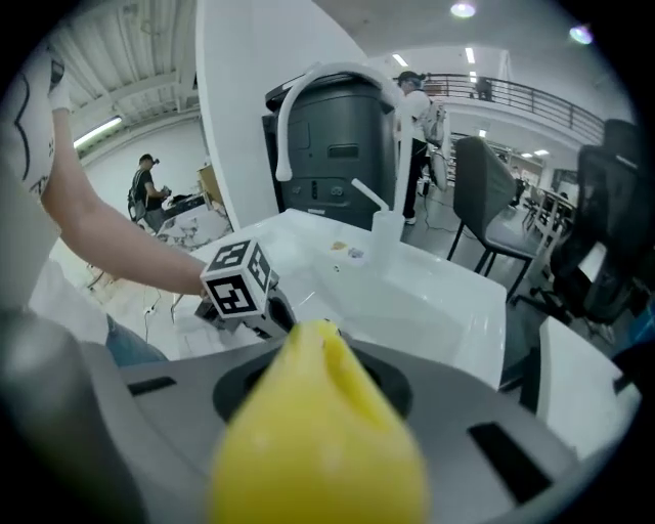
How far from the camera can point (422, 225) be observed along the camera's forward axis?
64.08 inches

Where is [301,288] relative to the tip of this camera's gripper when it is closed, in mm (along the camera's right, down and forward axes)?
(-48, 27, 331)

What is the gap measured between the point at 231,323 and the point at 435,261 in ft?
1.247

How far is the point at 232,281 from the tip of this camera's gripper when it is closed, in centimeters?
10.6

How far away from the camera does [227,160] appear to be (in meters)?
0.552

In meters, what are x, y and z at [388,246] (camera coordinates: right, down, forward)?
(0.125, -0.026, 0.269)

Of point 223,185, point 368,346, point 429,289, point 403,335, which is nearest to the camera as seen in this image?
point 368,346

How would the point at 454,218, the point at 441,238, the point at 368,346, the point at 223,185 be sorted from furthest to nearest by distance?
the point at 454,218 → the point at 441,238 → the point at 223,185 → the point at 368,346

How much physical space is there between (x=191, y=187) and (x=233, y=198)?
8.481 feet

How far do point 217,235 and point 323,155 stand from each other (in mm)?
819

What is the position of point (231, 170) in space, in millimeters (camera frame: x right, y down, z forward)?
(-400, -407, 584)

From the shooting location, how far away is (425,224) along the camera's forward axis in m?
1.647

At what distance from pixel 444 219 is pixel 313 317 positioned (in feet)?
7.363

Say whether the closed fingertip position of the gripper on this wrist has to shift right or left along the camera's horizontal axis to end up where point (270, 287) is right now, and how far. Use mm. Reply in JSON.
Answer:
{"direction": "left", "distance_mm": 70}

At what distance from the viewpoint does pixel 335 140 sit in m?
0.504

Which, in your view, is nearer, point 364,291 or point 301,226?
point 364,291

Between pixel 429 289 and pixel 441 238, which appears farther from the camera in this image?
pixel 441 238

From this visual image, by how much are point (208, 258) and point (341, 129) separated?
63.5cm

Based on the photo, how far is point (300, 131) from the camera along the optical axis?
545mm

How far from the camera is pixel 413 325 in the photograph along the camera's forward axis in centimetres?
25.8

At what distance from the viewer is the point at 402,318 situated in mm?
275

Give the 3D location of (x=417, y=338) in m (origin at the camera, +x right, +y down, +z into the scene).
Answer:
(0.190, 0.153, 0.256)

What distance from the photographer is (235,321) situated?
0.192 m

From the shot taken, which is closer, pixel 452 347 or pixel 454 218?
pixel 452 347

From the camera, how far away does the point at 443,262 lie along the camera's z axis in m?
0.264

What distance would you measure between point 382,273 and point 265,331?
0.778 ft

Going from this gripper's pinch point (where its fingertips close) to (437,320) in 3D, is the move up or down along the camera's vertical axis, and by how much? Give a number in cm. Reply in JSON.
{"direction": "down", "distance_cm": 5.2}
